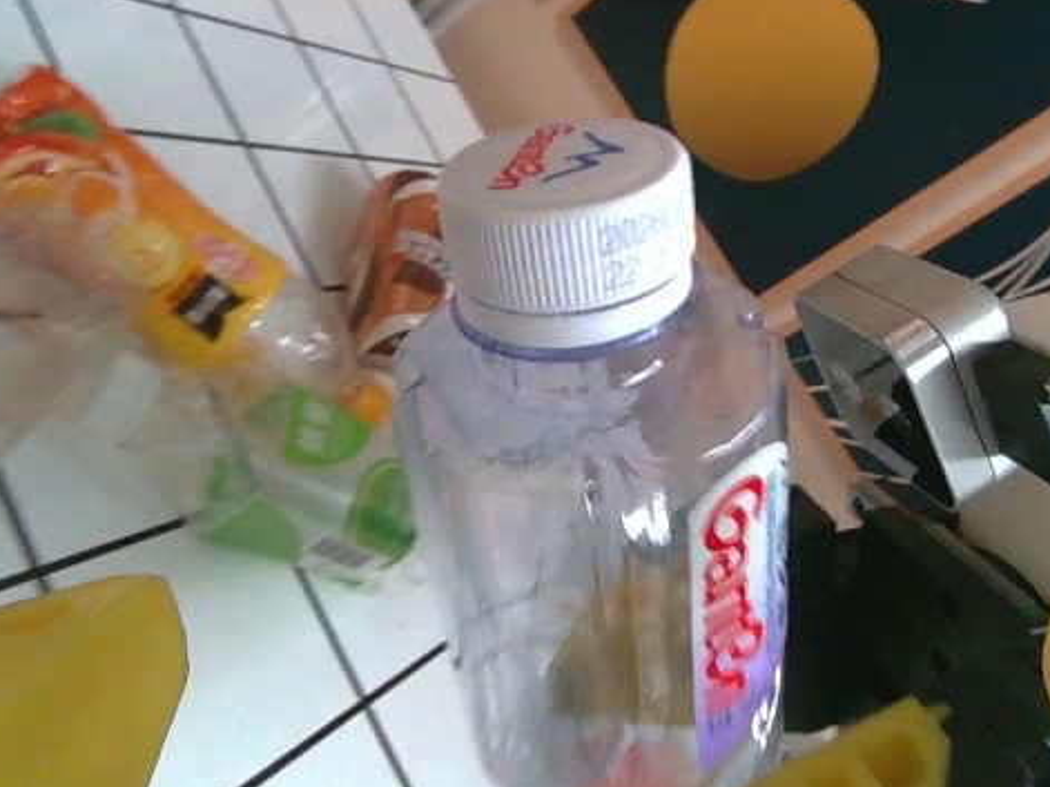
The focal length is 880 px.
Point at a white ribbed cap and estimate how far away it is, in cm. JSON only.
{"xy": [569, 219], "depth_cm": 9.9}
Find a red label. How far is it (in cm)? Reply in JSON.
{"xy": [732, 618], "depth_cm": 12.2}
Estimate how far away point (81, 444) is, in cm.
33.5
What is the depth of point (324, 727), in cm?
35.1
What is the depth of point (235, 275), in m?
0.36
